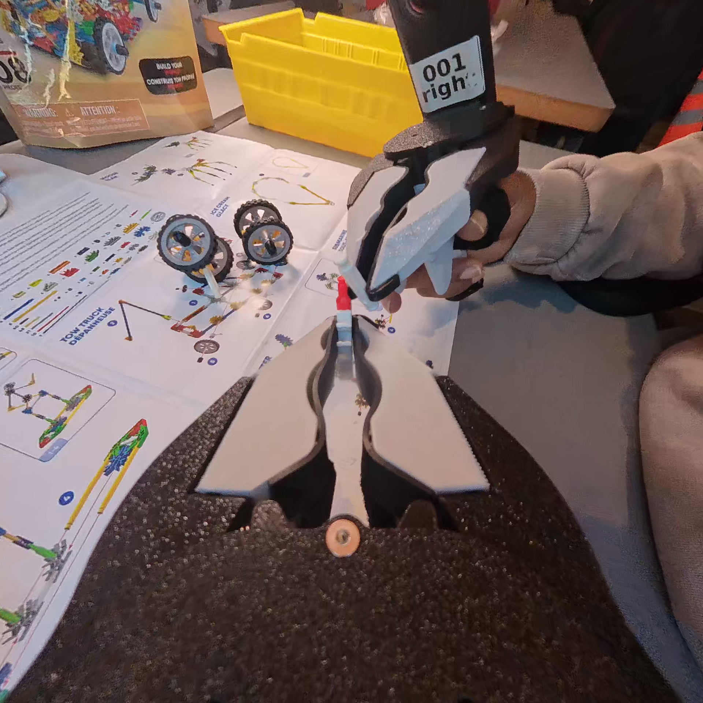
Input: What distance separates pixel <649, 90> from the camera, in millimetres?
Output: 743
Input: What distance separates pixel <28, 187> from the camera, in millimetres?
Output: 315
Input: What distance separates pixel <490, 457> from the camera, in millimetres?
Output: 71
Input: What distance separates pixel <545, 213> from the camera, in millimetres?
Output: 241
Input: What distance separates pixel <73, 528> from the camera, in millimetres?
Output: 155
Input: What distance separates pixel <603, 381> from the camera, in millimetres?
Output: 241
